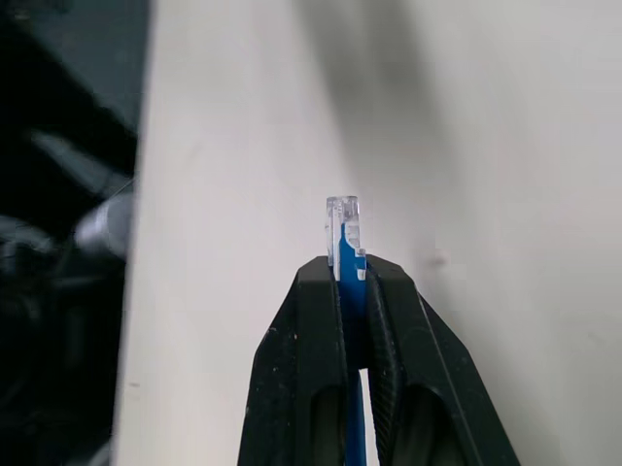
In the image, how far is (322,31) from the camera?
0.718 feet

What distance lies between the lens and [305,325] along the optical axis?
0.07 meters

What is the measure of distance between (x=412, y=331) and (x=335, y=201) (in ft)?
0.12

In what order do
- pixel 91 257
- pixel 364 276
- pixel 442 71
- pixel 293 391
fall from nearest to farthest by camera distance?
pixel 293 391 → pixel 364 276 → pixel 442 71 → pixel 91 257

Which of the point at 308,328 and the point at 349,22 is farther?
the point at 349,22

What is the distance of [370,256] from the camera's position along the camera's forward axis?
9.4cm

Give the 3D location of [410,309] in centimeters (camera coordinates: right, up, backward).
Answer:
(1.9, -1.4, -7.1)

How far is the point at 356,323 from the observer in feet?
0.26

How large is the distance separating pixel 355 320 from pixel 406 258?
0.09 meters

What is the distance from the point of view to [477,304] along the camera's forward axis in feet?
0.48

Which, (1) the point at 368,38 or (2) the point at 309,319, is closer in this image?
(2) the point at 309,319

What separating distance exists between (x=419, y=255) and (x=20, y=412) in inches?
13.12

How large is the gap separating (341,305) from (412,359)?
0.02 metres

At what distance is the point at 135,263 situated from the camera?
8.01 inches

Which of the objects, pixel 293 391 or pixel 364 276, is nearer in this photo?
pixel 293 391

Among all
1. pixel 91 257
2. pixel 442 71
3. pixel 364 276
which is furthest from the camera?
pixel 91 257

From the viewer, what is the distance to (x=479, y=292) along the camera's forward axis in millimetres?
147

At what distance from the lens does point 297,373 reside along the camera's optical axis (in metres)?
0.06

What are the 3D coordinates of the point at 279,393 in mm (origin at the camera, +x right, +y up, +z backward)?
(-5, -25, -59)

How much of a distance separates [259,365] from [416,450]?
0.03m

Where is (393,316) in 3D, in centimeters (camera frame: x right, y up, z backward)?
(1.5, -1.5, -6.8)

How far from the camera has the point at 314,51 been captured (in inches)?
8.50
